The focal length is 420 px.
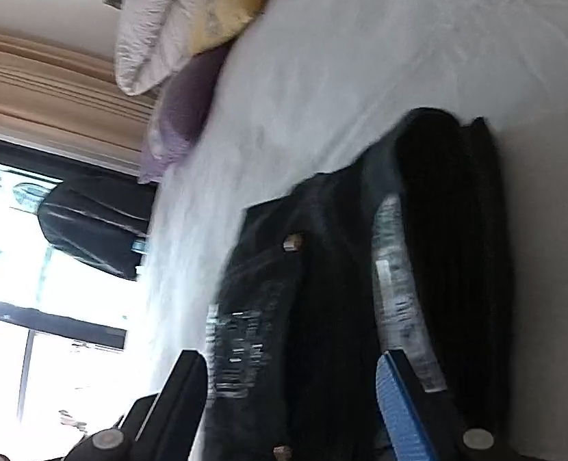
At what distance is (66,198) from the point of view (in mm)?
1948

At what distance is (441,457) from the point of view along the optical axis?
0.069 metres

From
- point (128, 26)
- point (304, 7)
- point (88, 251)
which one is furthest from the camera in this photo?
point (88, 251)

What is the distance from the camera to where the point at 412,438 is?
79 mm

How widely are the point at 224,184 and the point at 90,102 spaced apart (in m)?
2.002

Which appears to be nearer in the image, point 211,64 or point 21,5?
point 211,64

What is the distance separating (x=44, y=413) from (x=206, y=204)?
9.705 feet

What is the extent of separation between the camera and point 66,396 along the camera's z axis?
2.803 metres

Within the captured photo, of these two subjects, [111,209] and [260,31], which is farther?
[111,209]

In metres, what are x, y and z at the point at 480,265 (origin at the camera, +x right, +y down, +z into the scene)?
(0.086, 0.015, 0.170)

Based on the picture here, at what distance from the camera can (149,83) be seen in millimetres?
1683

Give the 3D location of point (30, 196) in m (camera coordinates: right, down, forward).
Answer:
(-1.699, -0.242, 2.452)

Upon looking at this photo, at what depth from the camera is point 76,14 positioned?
2.049m

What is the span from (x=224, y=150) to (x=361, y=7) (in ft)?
1.366

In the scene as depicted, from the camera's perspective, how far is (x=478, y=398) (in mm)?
150

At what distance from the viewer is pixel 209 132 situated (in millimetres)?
926

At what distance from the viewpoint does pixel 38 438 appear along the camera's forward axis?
2578mm

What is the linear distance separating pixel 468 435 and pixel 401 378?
25 millimetres

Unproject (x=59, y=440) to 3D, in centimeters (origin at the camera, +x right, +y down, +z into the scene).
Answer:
(-177.8, 162.9, 266.7)

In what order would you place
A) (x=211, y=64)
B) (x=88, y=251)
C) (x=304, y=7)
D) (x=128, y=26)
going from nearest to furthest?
(x=304, y=7)
(x=211, y=64)
(x=128, y=26)
(x=88, y=251)

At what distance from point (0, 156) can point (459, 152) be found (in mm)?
2691

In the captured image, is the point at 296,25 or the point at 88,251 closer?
the point at 296,25

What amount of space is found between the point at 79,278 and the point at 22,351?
34.50 inches
